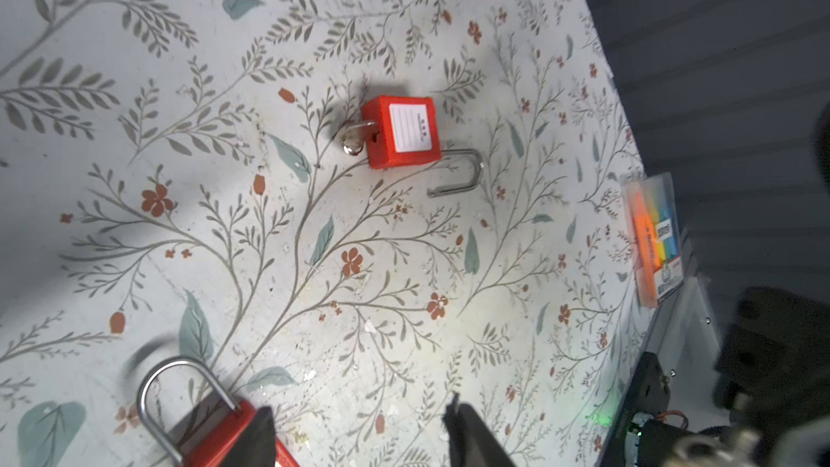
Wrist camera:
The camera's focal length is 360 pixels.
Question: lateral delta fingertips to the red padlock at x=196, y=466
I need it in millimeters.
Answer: Left 69 millimetres

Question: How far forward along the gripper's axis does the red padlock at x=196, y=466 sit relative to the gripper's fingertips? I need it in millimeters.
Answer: 32 millimetres

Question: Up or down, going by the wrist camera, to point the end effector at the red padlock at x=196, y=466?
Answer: Down

